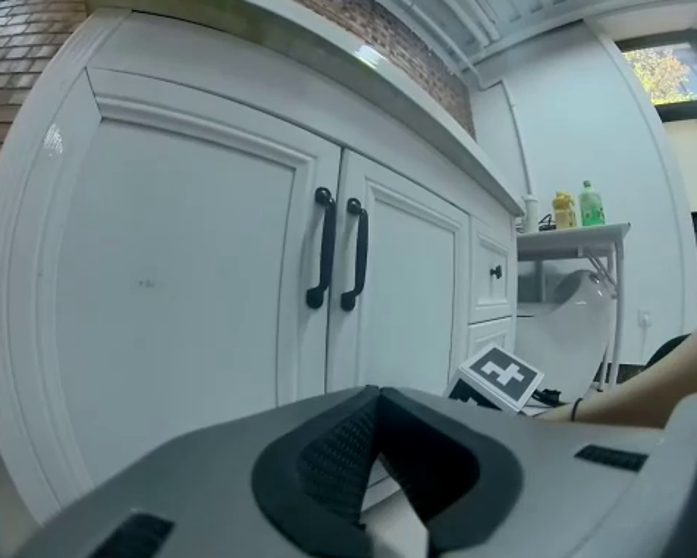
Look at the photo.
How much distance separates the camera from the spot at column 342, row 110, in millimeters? Around 242 mm.
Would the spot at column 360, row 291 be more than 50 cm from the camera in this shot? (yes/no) No.
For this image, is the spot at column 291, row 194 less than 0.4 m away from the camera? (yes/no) Yes.
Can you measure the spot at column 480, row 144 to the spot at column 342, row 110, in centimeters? Around 201 cm.
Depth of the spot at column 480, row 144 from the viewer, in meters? Around 1.56 m.
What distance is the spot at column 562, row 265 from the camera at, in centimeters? Around 99 cm.
